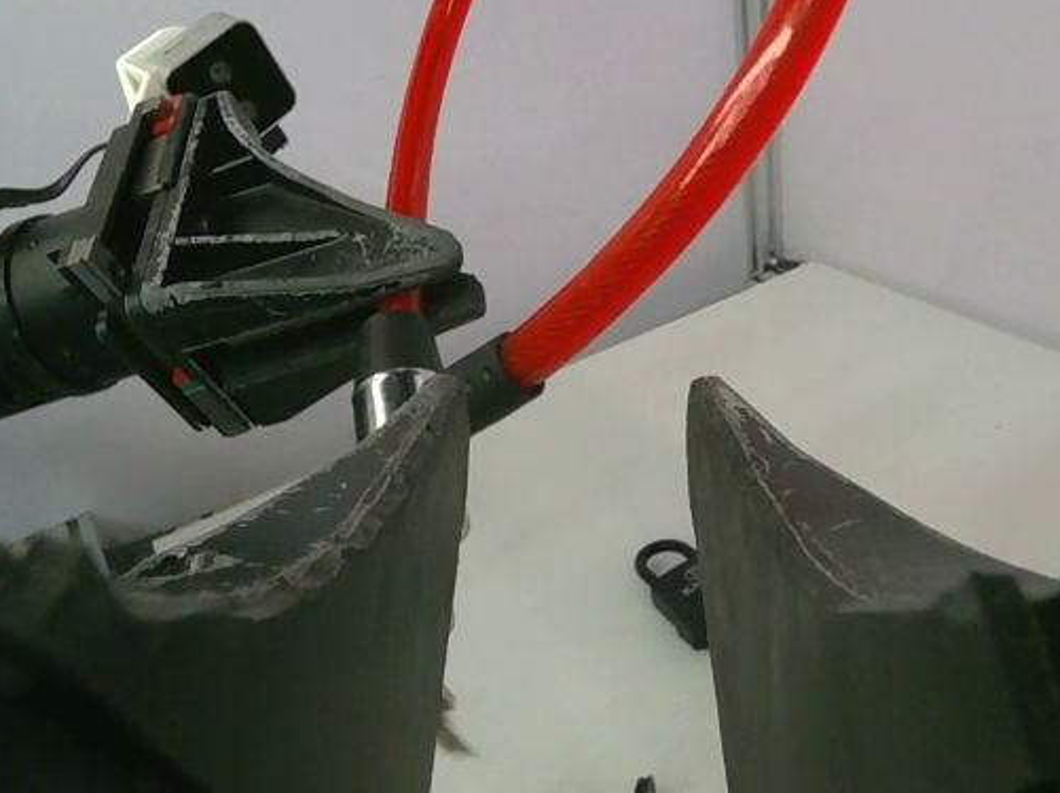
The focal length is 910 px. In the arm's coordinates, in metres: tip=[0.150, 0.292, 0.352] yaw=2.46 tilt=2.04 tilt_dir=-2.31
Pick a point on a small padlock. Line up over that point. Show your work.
Small padlock: at (673, 582)
Where the gripper would land: below the image
Error right in the image: about 0.013 m
Error up in the image: about 0.306 m
Image right, in the arm's axes = (cos(yaw), sin(yaw)) = (cos(2.46), sin(2.46)) = (-0.777, 0.630)
Image up, in the arm's axes = (-sin(yaw), cos(yaw)) = (-0.630, -0.777)
Move = error right * image right + error up * image up = 0.013 * (-0.777, 0.630) + 0.306 * (-0.630, -0.777) = (-0.203, -0.230) m
Target = tip + move = (0.150, 0.292) + (-0.203, -0.230) = (-0.053, 0.062) m
Distance to move = sqrt((-0.203)^2 + (-0.230)^2) = 0.307 m
Lined up already (within 0.02 m)? 0.307 >= 0.02, so no
